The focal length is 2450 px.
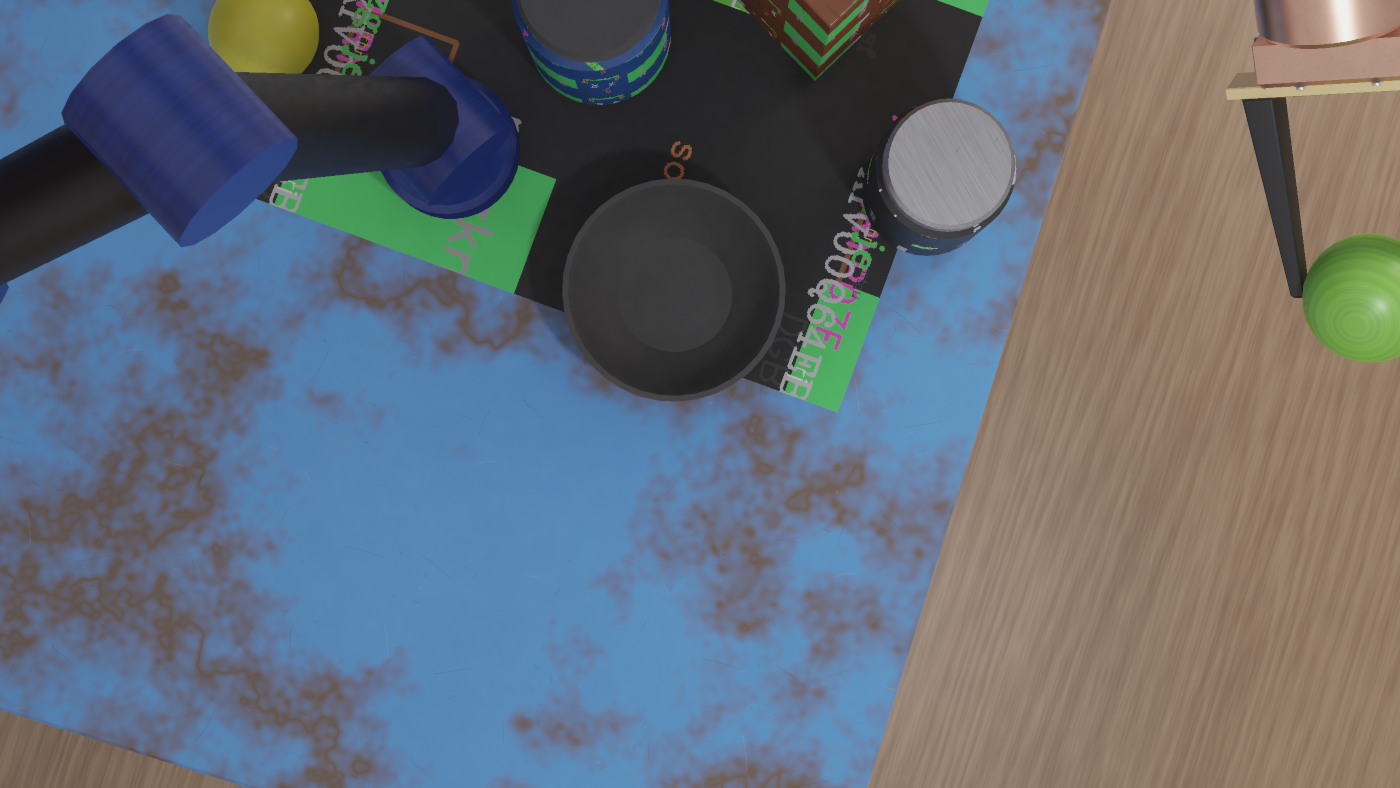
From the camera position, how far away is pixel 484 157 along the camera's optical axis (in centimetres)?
118.9

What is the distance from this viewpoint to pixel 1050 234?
204.3 cm

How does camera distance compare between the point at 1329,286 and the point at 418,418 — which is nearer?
the point at 1329,286

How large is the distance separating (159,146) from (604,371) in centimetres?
44.6

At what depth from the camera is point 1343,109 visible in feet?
6.710

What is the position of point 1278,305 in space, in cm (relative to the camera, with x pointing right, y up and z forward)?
(48.2, 7.4, 204.1)

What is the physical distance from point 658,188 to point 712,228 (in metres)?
0.041

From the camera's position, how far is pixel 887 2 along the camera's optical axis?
4.113ft

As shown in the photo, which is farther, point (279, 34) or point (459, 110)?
point (279, 34)

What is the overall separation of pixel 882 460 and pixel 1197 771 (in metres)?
0.852

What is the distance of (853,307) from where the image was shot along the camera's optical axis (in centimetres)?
129.2

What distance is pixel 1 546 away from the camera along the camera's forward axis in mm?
1289

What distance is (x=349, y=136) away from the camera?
986 mm

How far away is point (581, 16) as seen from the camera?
3.795ft

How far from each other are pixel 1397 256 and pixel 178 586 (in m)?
0.638

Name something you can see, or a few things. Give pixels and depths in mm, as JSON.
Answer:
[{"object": "ball", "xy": [264, 34], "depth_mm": 1240}]

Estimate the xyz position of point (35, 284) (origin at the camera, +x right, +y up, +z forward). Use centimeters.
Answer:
(-35.1, 5.8, 129.3)

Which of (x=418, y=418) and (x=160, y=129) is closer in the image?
(x=160, y=129)
